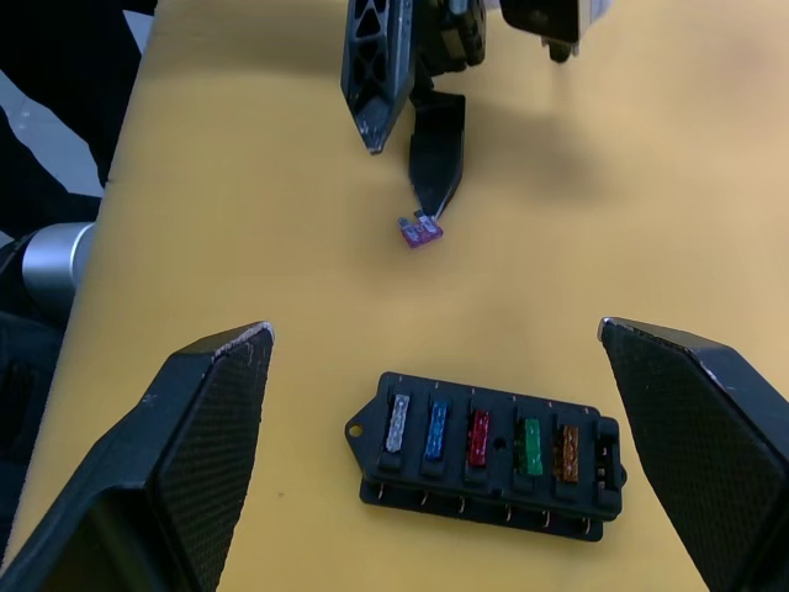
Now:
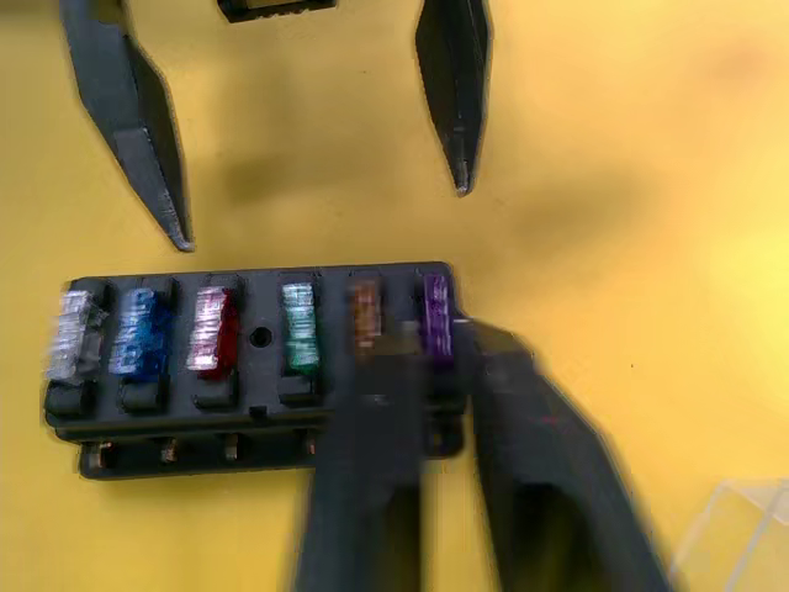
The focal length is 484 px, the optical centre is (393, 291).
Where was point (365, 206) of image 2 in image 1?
[535, 348]
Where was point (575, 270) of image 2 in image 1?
hidden
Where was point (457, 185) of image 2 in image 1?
[614, 369]
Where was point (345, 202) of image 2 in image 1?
[522, 342]
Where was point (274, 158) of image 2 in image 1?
[478, 294]
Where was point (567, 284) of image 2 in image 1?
hidden
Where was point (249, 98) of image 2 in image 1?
[467, 241]
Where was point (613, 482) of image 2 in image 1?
on the gripper
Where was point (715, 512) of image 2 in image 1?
out of view
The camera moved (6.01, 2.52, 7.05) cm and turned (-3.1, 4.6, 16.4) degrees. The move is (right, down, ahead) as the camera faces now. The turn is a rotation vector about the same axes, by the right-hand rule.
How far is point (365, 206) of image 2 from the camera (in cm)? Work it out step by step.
Match in image 1: (535, 348)
Lens distortion: small
Corrected for the turn = (535, 348) rotated by (3.1, -4.6, -16.4) degrees = (500, 285)
Disparity in x = 500 − 365 = 135 px
Pixels from centre = 500 − 393 = 107 px
Depth = (focal length × move right − pixels from centre × move ahead) ÷ disparity = (484 × 6.01 − 107 × 7.05) ÷ 135 = (2908.84 − 754.35) ÷ 135 = 2154.49 ÷ 135 = 16.0 cm
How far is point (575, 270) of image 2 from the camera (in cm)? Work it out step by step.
Match in image 1: hidden, so can't triangulate
Depth by eye ≈ 14.9 cm
